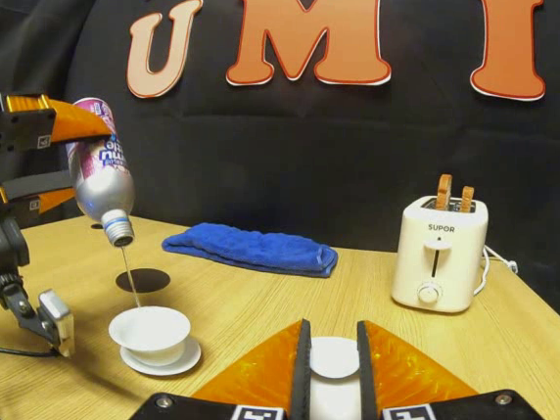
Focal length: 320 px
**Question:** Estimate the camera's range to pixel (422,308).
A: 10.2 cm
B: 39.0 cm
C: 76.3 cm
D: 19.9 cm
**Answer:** B: 39.0 cm

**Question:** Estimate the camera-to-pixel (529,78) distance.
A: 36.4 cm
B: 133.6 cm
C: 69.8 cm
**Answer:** A: 36.4 cm

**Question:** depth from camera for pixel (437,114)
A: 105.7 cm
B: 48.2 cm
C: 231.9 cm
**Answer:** B: 48.2 cm

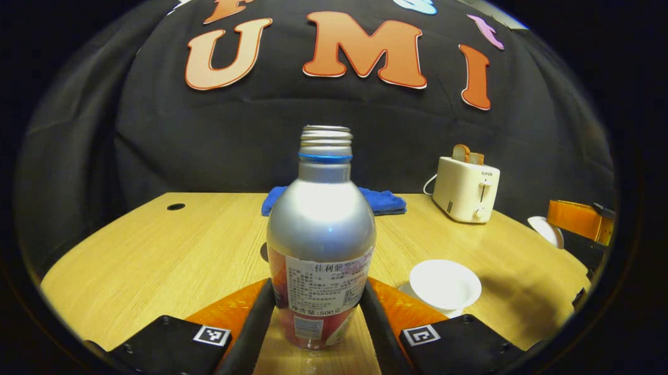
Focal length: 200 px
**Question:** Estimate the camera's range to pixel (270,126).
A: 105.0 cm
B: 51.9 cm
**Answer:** B: 51.9 cm

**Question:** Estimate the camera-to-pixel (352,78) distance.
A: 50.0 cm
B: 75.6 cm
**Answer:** A: 50.0 cm

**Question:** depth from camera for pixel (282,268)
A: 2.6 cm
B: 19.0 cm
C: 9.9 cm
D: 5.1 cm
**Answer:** C: 9.9 cm

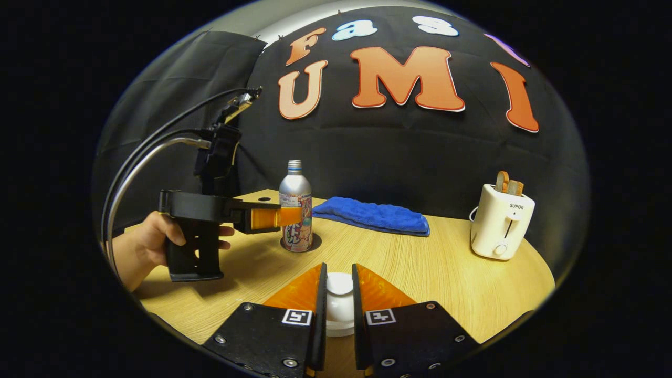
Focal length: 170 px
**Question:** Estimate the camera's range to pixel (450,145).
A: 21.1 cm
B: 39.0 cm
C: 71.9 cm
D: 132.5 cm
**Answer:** B: 39.0 cm

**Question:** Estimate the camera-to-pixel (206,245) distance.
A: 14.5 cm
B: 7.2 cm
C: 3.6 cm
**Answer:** A: 14.5 cm

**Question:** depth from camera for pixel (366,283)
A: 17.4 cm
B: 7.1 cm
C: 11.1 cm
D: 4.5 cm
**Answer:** C: 11.1 cm

